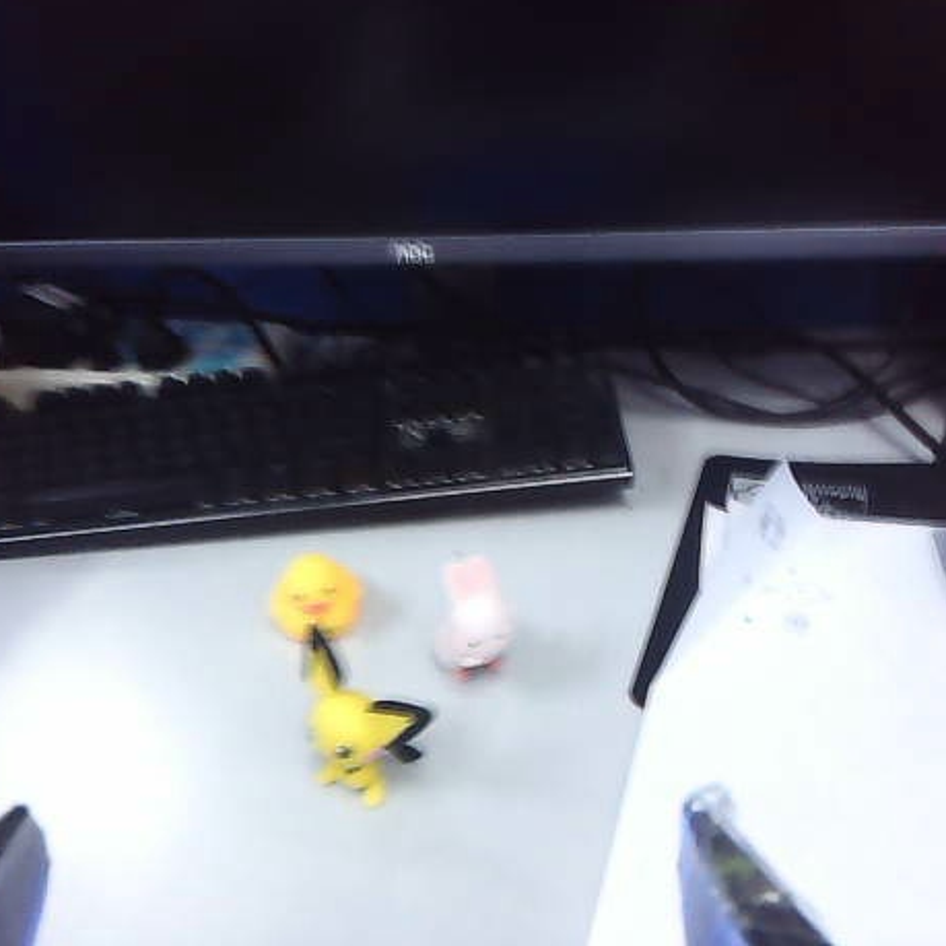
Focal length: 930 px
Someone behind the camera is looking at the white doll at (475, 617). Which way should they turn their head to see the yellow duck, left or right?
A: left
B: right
A

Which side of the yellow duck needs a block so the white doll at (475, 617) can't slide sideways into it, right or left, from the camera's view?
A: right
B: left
A

